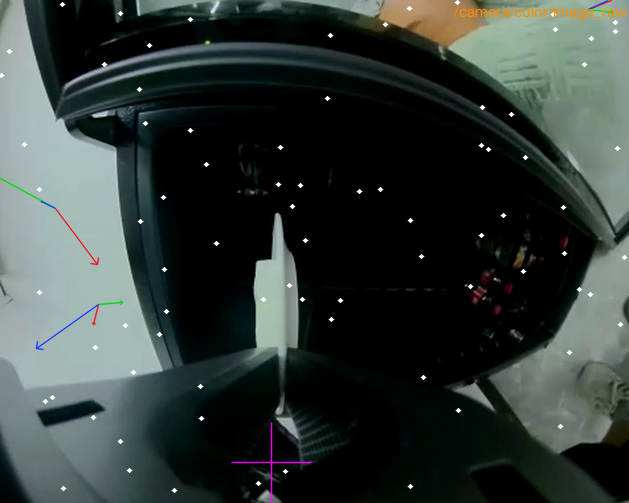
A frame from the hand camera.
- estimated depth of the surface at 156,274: 13.6 cm
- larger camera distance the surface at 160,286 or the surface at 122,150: the surface at 160,286
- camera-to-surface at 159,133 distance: 10.2 cm
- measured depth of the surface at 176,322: 16.3 cm
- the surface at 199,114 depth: 10.4 cm
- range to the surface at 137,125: 9.4 cm
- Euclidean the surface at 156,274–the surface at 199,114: 12.9 cm
